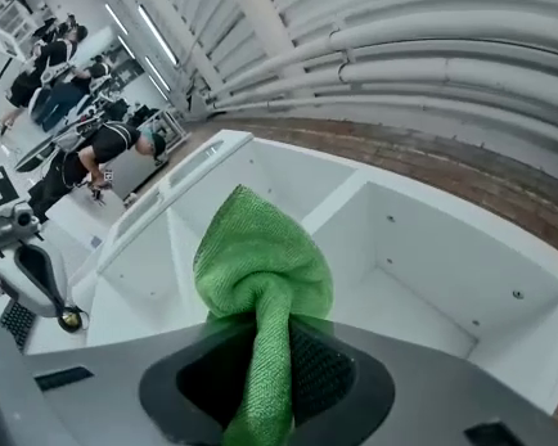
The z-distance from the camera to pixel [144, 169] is 235 cm.
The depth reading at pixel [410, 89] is 66 cm.
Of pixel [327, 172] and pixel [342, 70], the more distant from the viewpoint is pixel [342, 70].
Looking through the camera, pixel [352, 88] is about 88 cm away.
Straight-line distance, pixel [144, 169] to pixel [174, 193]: 251 cm.
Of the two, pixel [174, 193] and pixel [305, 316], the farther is pixel [174, 193].
